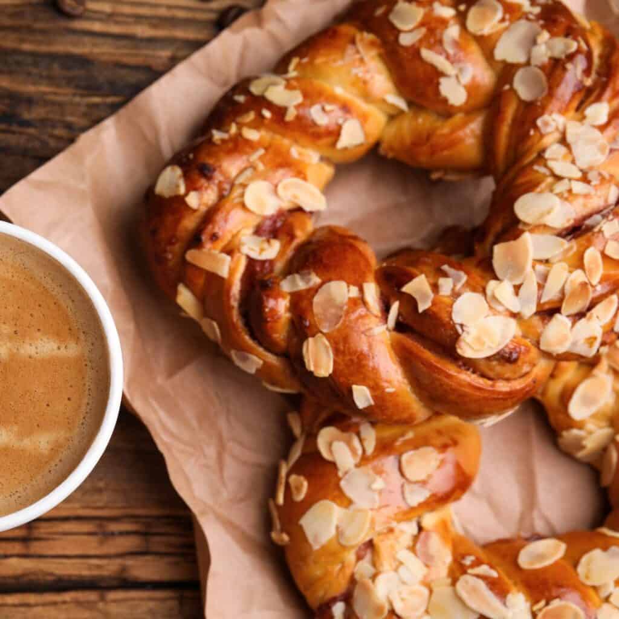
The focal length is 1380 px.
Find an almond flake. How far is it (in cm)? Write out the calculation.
Pixel: (486, 337)
Edge pixels: (457, 352), (515, 321)
Apparent size = √((515 - 457)² + (352 - 321)²) = 66 px
Actual size ≈ 1.9 cm
Distance = focal length · actual size / apparent size = 1380 · 1.9 / 66 = 39.7 cm
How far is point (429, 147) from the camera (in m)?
0.441
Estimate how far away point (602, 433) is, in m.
0.455
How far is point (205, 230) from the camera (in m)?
0.425
